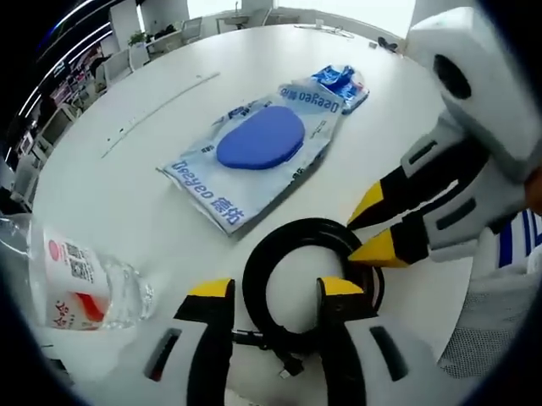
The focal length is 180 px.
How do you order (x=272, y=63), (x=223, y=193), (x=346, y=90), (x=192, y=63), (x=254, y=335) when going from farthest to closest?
(x=192, y=63)
(x=272, y=63)
(x=346, y=90)
(x=223, y=193)
(x=254, y=335)

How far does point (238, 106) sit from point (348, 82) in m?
0.205

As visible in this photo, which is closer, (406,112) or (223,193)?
(223,193)

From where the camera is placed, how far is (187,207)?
15.5cm

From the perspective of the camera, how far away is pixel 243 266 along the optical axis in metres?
0.133

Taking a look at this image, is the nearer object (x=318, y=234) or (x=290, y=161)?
(x=318, y=234)

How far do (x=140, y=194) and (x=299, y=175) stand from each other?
179mm

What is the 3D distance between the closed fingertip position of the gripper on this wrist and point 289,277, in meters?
0.017

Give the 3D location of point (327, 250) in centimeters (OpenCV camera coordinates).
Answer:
(4.3, 4.1, 14.0)

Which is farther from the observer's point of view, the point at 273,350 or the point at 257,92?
the point at 257,92

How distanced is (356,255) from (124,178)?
27.3 centimetres

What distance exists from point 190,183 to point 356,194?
0.516 feet

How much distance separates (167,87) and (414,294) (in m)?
0.539

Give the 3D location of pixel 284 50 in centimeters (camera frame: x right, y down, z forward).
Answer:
(2.5, -44.4, 38.6)

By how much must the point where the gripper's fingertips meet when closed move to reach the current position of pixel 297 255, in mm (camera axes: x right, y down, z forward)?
(20, -6, 14)

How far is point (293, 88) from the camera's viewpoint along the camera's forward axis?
21.9cm

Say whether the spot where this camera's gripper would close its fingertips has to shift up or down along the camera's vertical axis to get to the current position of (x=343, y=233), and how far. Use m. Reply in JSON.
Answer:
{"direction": "up", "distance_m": 0.023}

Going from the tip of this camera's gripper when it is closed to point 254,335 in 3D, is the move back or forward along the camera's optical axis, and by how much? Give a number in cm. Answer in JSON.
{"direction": "back", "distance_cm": 3.1}

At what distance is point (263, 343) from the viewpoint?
91mm

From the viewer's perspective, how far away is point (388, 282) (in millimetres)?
125

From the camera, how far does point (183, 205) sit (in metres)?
0.156

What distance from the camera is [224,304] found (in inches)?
2.96

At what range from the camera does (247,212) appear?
142 mm

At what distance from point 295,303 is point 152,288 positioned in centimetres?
12.7

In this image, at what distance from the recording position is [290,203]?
0.159 metres

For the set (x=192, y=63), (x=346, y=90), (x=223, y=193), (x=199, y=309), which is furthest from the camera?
(x=192, y=63)

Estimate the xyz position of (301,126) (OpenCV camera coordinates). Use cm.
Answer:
(3.0, -8.6, 19.1)
